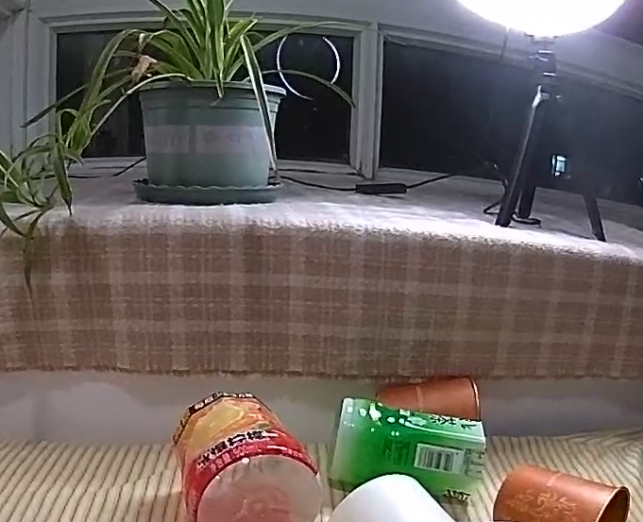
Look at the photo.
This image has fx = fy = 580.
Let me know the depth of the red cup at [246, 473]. From where the picture was taken, the red cup at [246, 473] is about 318 millimeters away.
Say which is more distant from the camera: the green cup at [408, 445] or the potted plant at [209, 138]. Looking at the green cup at [408, 445] and the potted plant at [209, 138], the one further back is the potted plant.
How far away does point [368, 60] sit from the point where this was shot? The photo places point [368, 60] at a depth of 1202 millimeters.
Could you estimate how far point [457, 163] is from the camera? The estimated depth of point [457, 163] from the camera is 1312 millimeters.
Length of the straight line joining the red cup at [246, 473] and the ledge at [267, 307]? The distance separating the red cup at [246, 473] and the ledge at [267, 307] is roughly 177 millimeters.
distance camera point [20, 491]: In camera coordinates, point [20, 491] has a depth of 369 millimeters.
